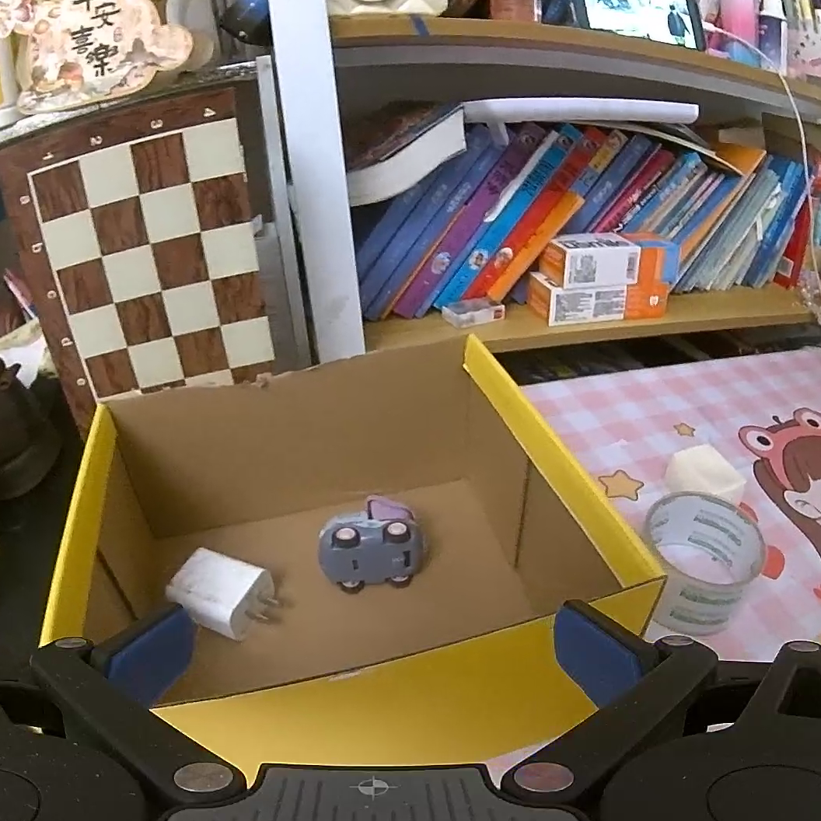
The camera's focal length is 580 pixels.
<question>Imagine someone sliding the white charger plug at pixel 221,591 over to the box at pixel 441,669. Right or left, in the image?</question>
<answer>right</answer>
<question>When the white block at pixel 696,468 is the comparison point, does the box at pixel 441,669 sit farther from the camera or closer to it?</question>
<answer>closer</answer>
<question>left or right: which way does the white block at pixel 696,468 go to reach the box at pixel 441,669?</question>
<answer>left</answer>
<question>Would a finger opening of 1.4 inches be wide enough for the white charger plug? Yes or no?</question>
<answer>no</answer>
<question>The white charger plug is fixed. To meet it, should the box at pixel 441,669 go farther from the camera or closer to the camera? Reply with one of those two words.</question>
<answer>farther</answer>
